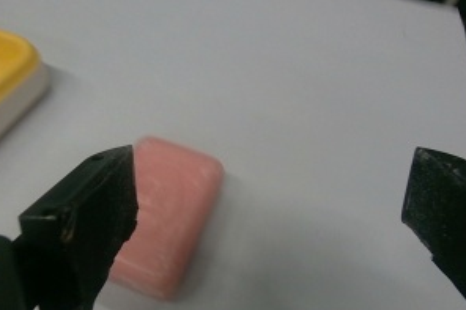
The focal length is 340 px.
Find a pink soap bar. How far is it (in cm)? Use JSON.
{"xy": [178, 173], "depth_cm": 18.0}
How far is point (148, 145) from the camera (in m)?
0.191
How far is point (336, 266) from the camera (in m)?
0.190
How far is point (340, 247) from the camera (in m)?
0.197
